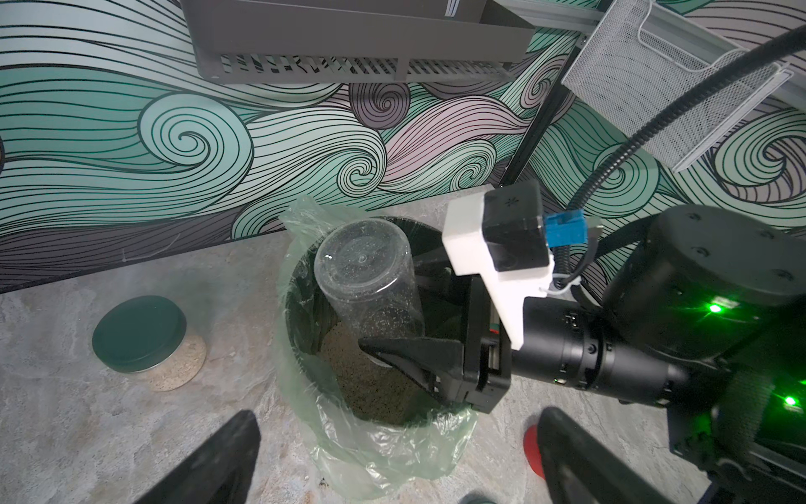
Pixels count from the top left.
[request] What is the depth gap between the gripper fingertips and the dark green lid located at (138, 334), along the approach direction only?
[reply] 19.0 cm
[request] is the dark green lid located at (138, 334) left of the jaws
Reply YES or NO.
[reply] YES
